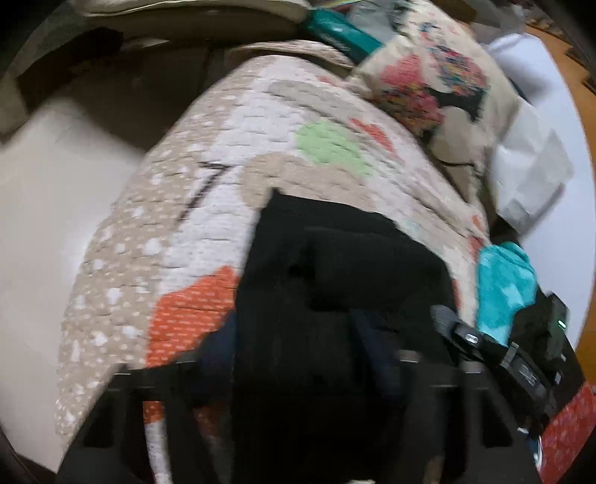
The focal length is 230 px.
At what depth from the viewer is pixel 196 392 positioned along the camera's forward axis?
6.0 centimetres

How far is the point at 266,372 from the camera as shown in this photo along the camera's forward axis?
0.307ft

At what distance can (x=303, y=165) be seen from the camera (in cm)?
19.1

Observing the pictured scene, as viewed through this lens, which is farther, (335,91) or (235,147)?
(335,91)

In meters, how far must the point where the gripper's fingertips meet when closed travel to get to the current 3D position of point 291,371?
0.041

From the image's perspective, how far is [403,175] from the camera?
0.926ft

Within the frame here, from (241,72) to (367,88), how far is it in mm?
223

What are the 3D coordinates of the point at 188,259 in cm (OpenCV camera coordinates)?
(-6.5, 0.5, 12.6)

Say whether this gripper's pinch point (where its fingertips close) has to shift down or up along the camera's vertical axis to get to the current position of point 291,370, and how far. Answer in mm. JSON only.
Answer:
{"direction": "down", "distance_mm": 21}

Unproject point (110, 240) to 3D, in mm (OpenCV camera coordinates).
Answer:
(-137, -7, 126)

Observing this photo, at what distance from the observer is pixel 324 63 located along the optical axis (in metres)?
0.330

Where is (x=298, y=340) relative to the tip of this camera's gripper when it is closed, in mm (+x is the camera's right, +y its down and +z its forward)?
(1, 10, -22)

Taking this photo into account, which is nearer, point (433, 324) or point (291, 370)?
point (291, 370)

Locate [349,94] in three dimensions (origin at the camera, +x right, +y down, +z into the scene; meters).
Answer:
(0.087, -0.259, 0.310)

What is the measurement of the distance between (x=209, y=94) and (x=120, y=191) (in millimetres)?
361

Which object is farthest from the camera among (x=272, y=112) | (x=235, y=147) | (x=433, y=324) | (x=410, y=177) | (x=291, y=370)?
(x=410, y=177)

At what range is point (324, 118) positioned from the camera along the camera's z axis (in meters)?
0.244

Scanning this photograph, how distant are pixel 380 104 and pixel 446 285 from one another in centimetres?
34.2

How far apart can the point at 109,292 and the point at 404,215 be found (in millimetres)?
302

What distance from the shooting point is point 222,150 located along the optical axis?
166 mm

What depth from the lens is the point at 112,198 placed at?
38.9 centimetres

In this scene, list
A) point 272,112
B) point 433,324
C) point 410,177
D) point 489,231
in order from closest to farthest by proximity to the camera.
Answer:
point 433,324
point 272,112
point 410,177
point 489,231

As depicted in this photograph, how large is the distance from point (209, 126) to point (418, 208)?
28.0cm

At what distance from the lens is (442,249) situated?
0.960 ft

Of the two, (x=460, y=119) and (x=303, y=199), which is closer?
(x=303, y=199)

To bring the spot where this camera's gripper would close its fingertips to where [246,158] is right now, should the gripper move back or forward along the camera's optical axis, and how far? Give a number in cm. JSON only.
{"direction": "forward", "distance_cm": 3.9}

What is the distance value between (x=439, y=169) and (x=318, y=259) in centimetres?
42.3
